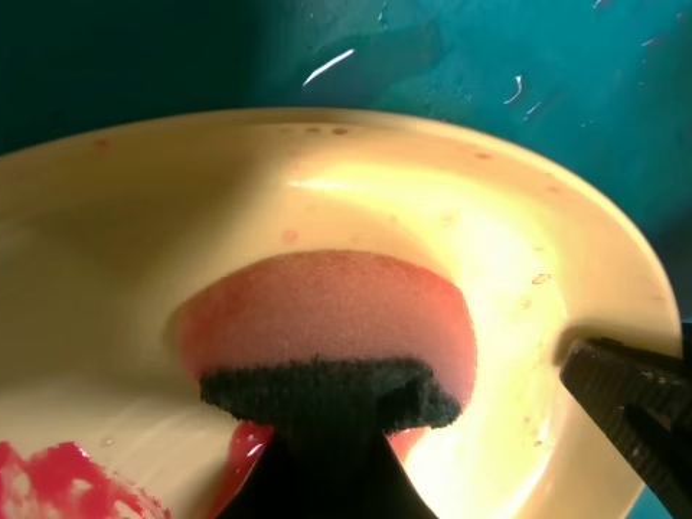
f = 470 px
how far away is the surface at (489,228) from the camera in this shot -> 3.4 inches
how far away is the surface at (606,397) from the camera in this shot -> 4.2 inches
how far away is the surface at (431,485) from the camera in this shot -> 4.8 inches
